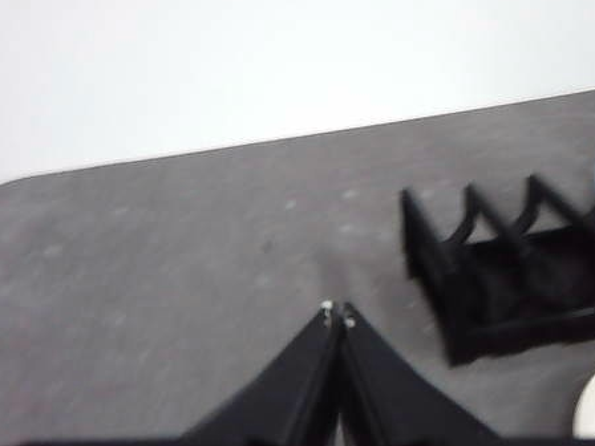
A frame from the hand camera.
the rack at 527,268 range from camera (centimeters): 38.0
the spot at 302,381 distance from viewpoint (centimeters): 9.5
camera-to-spot at 104,112 distance (centimeters): 77.9
